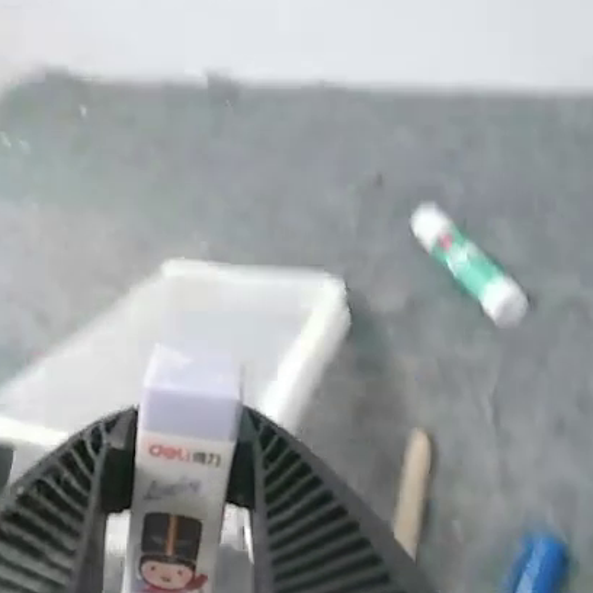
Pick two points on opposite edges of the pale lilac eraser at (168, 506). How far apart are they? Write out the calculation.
True span: about 1.7 cm
Endpoints: (131, 501), (223, 514)
Apparent span = sqrt((223 - 131)^2 + (514 - 501)^2) = 93 px
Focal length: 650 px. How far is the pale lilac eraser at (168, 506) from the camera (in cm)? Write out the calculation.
Depth = focal length * true span / apparent span = 650 * 1.7 / 93 = 11.9 cm
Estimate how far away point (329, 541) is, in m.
0.093
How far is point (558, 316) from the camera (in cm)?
34.4
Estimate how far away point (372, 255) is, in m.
0.427
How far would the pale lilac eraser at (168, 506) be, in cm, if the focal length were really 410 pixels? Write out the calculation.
Depth = focal length * true span / apparent span = 410 * 1.7 / 93 = 7.5 cm
